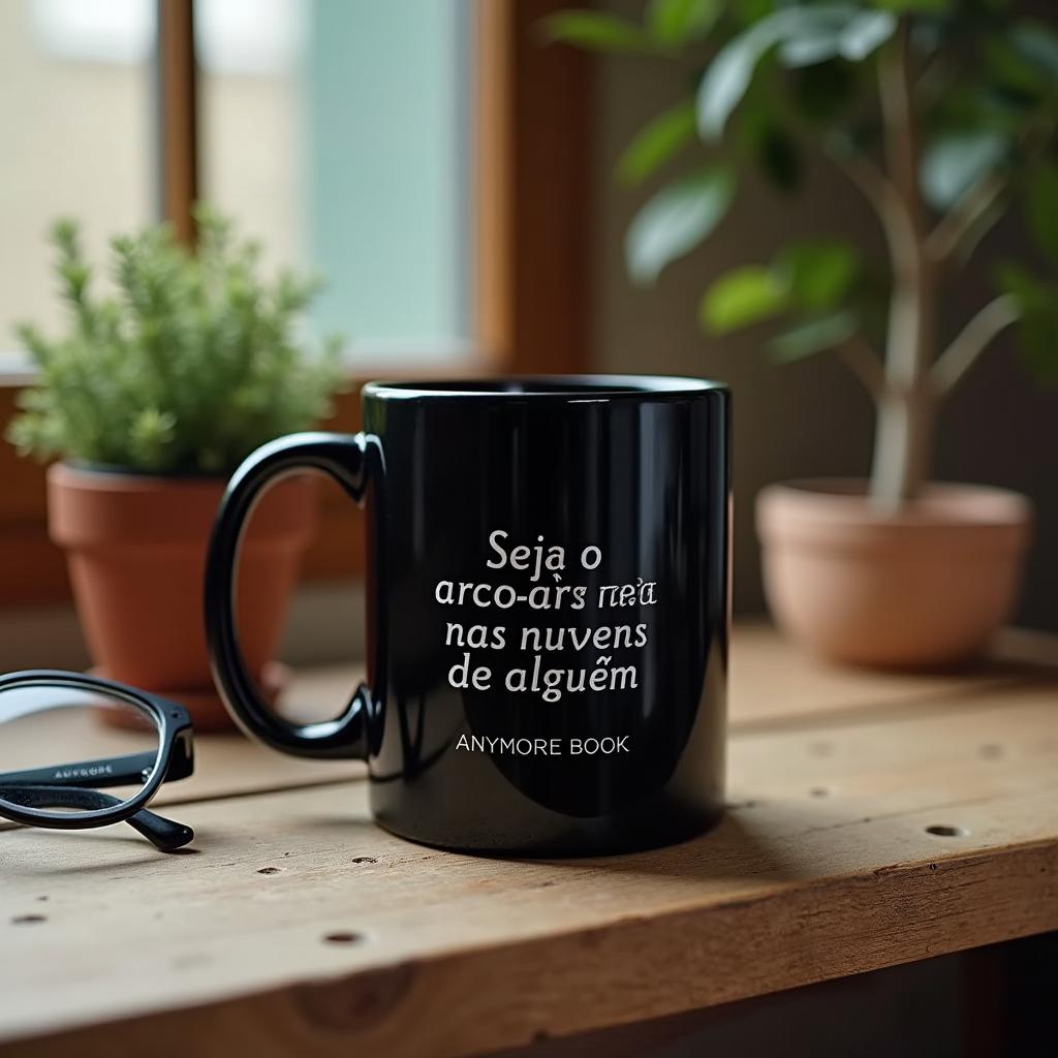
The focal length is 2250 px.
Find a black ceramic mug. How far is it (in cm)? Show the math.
Position in the image: (524, 610)
Endpoints: (486, 381), (562, 850)
Apparent size = √((562 - 486)² + (850 - 381)²) = 475 px
Actual size ≈ 10.8 cm
Depth = focal length × actual size / apparent size = 2250 × 10.8 / 475 = 51.2 cm
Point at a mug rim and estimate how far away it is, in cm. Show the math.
Position in the image: (547, 387)
Endpoints: (363, 391), (724, 384)
Apparent size = √((724 - 363)² + (391 - 384)²) = 361 px
Actual size ≈ 8.7 cm
Depth = focal length × actual size / apparent size = 2250 × 8.7 / 361 = 54.2 cm
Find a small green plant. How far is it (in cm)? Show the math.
Position in the image: (173, 358)
Endpoints: (20, 396), (335, 342)
Apparent size = √((335 - 20)² + (396 - 342)²) = 320 px
Actual size ≈ 8.7 cm
Depth = focal length × actual size / apparent size = 2250 × 8.7 / 320 = 61.2 cm
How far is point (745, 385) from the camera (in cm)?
82.3
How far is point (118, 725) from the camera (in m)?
0.615
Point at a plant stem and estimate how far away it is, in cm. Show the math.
Position in the image: (908, 297)
Endpoints: (904, 17), (904, 499)
Apparent size = 499 - 17 = 482 px
Actual size ≈ 15.7 cm
Depth = focal length × actual size / apparent size = 2250 × 15.7 / 482 = 73.3 cm
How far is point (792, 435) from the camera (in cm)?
83.5
